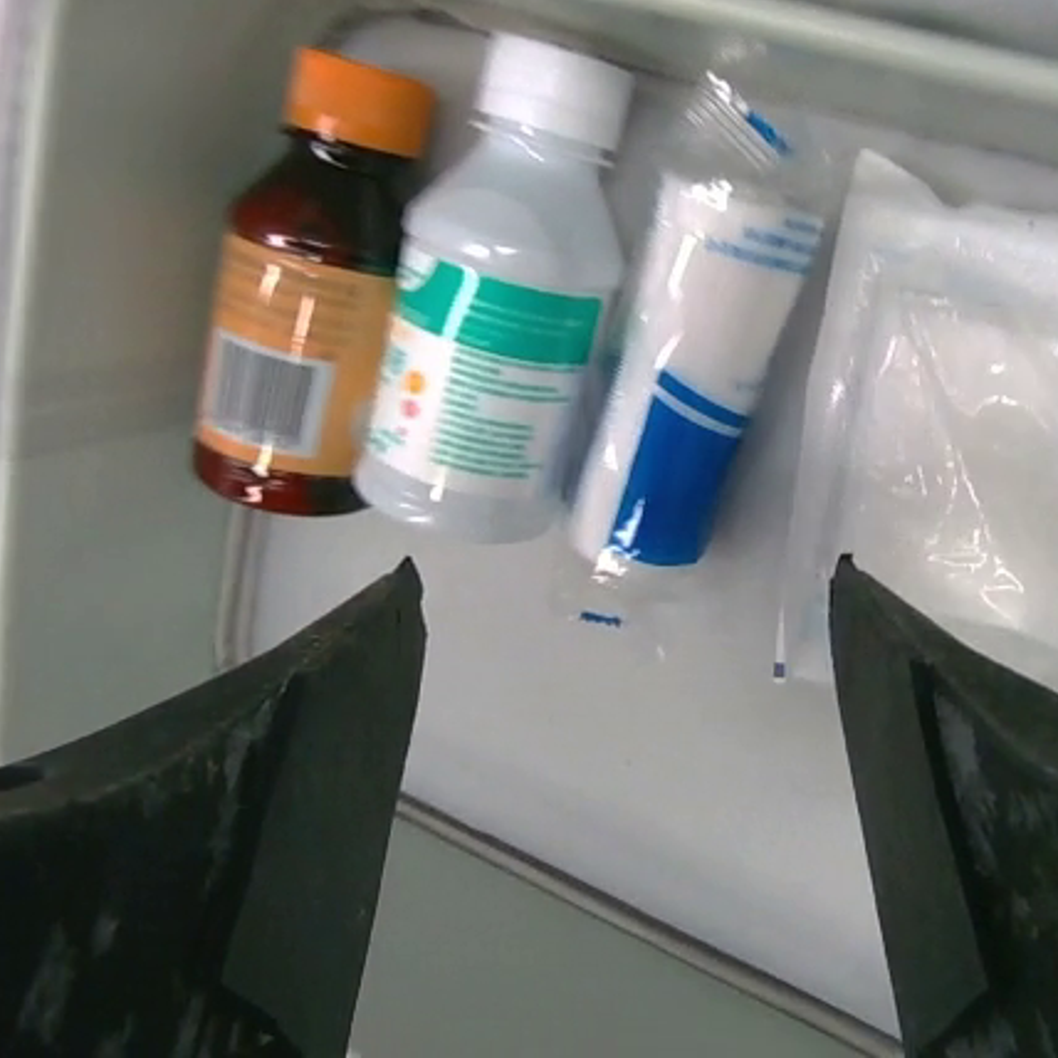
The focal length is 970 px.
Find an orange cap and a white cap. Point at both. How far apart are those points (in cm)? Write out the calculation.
Orange cap: pixel (357, 105), depth ≈ 20.0 cm
White cap: pixel (545, 87), depth ≈ 18.5 cm
Offset in the image plane ≈ 4.1 cm
Depth offset = 20.0 − 18.5 = 1.5 cm
Distance = √(offset in the image plane² + depth offset²) = √(4.1² + 1.5²) = 4.4 cm
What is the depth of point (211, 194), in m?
0.219
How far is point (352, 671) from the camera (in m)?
0.116
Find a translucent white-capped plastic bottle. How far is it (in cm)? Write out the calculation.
Location: (512, 260)
Opposite edges: (437, 530), (566, 50)
Size in pixels = √((566 − 437)² + (530 − 50)²) = 497 px
Actual size ≈ 9.8 cm
Distance from the camera = focal length × actual size ÷ size in pixels = 970 × 9.8 ÷ 497 = 19.1 cm
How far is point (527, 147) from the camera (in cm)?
18.7
